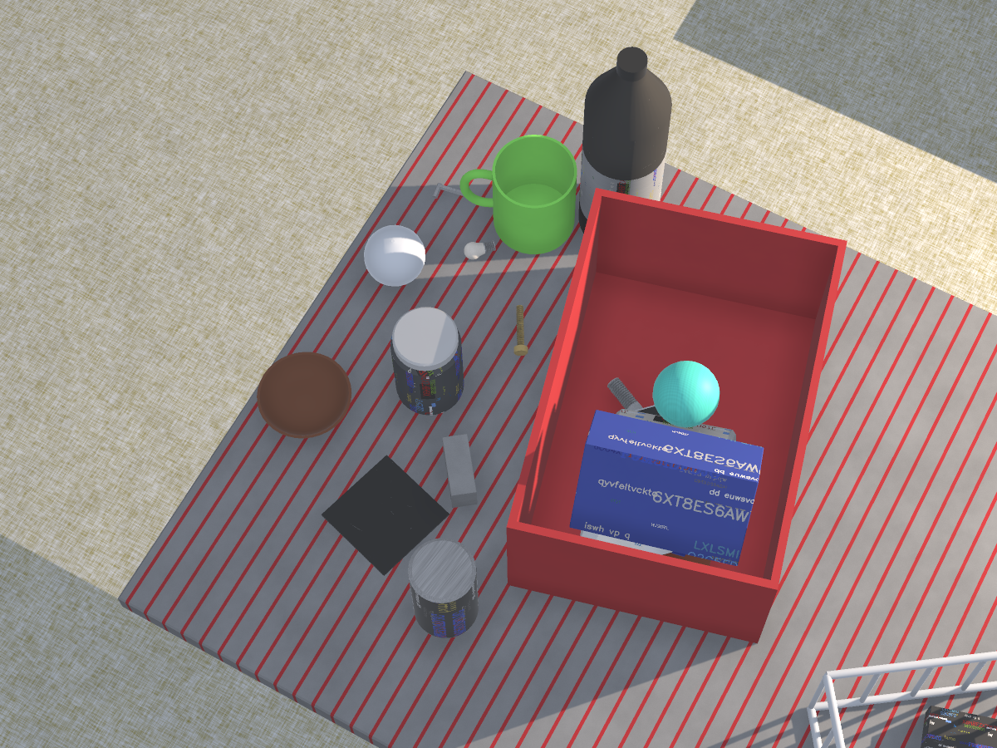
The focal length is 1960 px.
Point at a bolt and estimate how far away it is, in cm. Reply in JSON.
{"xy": [520, 333], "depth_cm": 211.8}
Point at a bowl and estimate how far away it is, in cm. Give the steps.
Position in the image: (304, 395)
Opposite edges: (262, 416), (346, 374)
Size in pixels = sqrt((346 - 262)**2 + (416 - 374)**2) = 94 px
Physical size ~ 9.9 cm
Depth = focal length * physical size / size in pixels = 1960 * 9.9 / 94 = 206.4 cm
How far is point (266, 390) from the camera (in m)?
2.089
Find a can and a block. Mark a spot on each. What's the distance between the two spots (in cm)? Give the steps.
Can: pixel (444, 588), depth ~ 188.1 cm
Block: pixel (459, 470), depth ~ 202.4 cm
Difference across the image ~ 10.6 cm
Depth difference = 202.4 - 188.1 = 14.3 cm
Distance = sqrt(difference across the image**2 + depth difference**2) = sqrt(10.6**2 + 14.3**2) = 17.8 cm
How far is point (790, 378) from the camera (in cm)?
210.1
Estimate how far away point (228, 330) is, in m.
2.856
